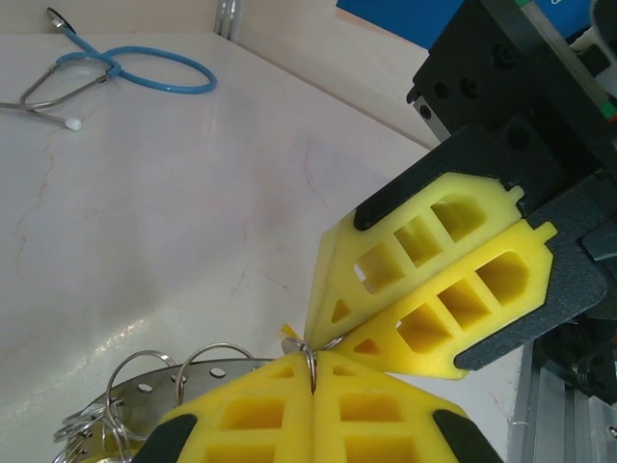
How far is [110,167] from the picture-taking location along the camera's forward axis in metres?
0.351

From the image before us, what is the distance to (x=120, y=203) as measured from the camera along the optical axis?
1.050 feet

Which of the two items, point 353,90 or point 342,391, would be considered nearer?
point 342,391

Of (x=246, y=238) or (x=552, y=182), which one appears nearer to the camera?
(x=552, y=182)

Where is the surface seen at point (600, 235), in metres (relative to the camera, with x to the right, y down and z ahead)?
(0.067, 0.001, 0.086)

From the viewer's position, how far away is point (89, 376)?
209mm

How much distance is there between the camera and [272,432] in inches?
2.38

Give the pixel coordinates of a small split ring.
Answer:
[310,366]

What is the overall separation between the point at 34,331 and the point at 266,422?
21.1 cm

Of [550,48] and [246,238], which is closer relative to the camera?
[550,48]

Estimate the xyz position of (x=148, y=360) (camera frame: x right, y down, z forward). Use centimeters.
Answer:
(-9.7, 7.8, 22.7)

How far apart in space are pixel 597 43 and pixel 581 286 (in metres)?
0.067

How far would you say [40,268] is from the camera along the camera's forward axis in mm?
250

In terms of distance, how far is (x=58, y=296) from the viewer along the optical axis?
23.9cm

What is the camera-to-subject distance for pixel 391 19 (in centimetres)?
66.0

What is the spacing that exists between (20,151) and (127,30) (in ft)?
1.443

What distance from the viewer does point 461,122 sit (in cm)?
11.9

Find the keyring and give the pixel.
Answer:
(145, 397)

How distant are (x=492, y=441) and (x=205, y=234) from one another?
0.264m
